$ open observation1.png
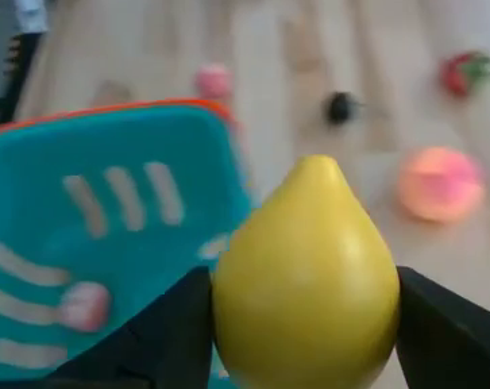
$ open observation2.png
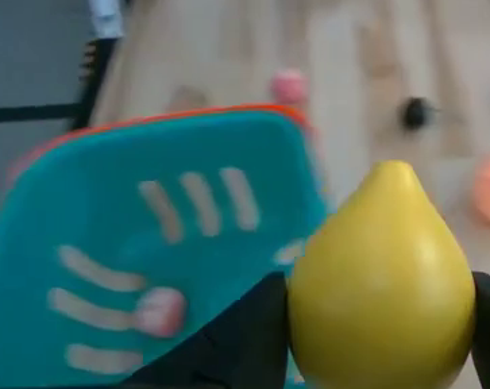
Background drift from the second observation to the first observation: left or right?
left
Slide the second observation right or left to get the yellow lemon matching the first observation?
left
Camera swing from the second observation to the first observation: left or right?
right
